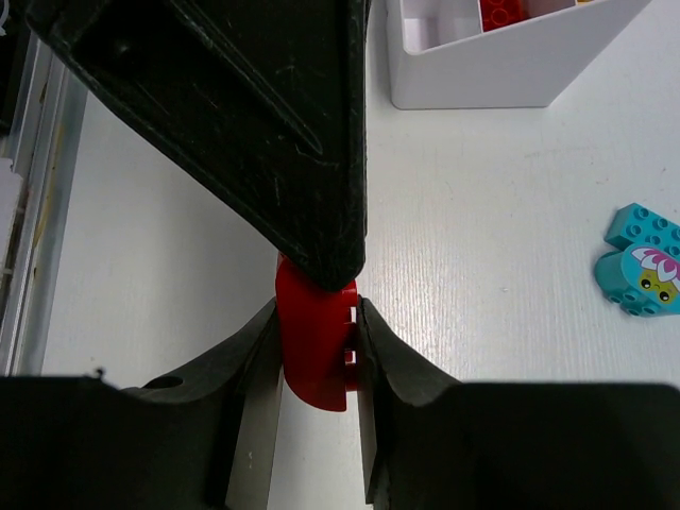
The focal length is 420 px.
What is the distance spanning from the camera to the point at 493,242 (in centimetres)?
33.6

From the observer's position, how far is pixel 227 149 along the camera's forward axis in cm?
9.6

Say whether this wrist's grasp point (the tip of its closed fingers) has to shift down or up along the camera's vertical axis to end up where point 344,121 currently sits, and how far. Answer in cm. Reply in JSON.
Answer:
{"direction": "up", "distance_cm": 4.8}

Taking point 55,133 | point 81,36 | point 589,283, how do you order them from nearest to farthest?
point 81,36 → point 589,283 → point 55,133

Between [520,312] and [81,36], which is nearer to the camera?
[81,36]

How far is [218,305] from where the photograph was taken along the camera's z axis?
1.049 ft

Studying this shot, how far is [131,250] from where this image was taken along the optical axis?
327 mm

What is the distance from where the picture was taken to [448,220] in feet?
1.111

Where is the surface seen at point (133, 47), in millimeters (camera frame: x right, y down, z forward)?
(-43, -44, 85)

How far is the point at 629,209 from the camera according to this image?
1.072ft

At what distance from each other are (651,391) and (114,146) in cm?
39.4

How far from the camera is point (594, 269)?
0.332 meters

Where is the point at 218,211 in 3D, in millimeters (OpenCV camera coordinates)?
(-98, -40, 335)

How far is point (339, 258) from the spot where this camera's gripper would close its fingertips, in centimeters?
4.6

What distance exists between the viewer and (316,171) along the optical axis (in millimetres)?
99

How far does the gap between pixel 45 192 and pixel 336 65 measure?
36.1cm

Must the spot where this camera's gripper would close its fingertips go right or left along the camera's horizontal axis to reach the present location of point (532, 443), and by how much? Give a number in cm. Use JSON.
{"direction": "right", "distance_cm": 2.1}

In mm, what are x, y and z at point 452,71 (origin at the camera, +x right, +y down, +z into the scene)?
(83, -140, 306)

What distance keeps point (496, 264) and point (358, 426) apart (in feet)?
0.542

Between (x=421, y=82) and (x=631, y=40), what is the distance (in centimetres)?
22.5

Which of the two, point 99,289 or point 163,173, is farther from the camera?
point 163,173

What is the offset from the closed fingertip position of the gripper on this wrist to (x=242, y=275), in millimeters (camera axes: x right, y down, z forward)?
(-70, -5, 176)

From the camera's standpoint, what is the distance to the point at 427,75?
31.1 cm

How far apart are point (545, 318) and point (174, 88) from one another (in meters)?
0.316

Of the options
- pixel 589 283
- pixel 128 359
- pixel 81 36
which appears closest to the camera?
pixel 81 36

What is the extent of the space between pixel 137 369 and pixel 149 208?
126mm

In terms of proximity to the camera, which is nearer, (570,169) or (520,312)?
(520,312)
